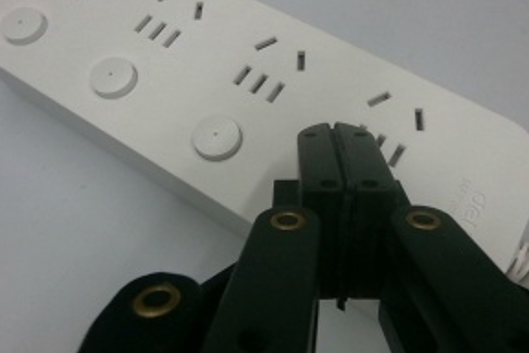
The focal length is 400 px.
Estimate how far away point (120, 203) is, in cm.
14.7
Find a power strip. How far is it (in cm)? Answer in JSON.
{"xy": [190, 76], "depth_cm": 12.9}
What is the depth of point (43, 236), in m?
0.143
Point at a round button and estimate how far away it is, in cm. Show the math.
Location: (217, 136)
Edges: (200, 154), (233, 122)
Span in pixels = √((233 - 200)² + (154 - 122)²) = 46 px
Actual span ≈ 1.4 cm
Depth = focal length × actual span / span in pixels = 400 × 1.4 / 46 = 12.2 cm
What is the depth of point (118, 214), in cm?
14.5
